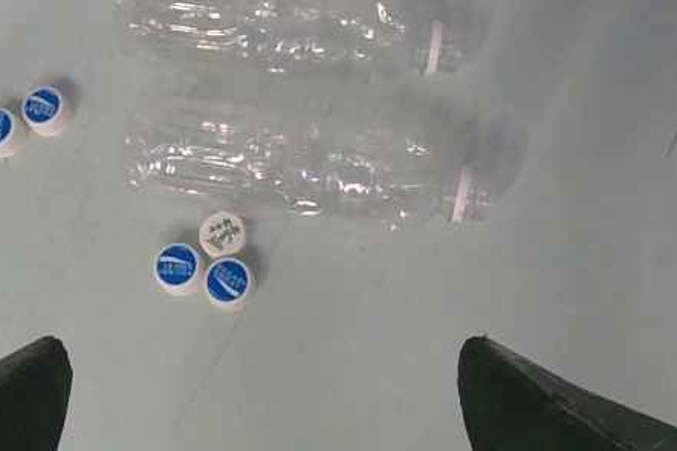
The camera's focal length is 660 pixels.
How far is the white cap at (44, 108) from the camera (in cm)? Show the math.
True size ~ 3.2 cm
Edge pixels: (30, 94), (65, 129)
Size in pixels = sqrt((65 - 30)**2 + (129 - 94)**2) = 49 px
Depth = focal length * true size / size in pixels = 660 * 3.2 / 49 = 43.1 cm
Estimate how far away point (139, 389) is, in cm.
39.6
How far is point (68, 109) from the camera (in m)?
0.44
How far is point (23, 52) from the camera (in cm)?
46.3
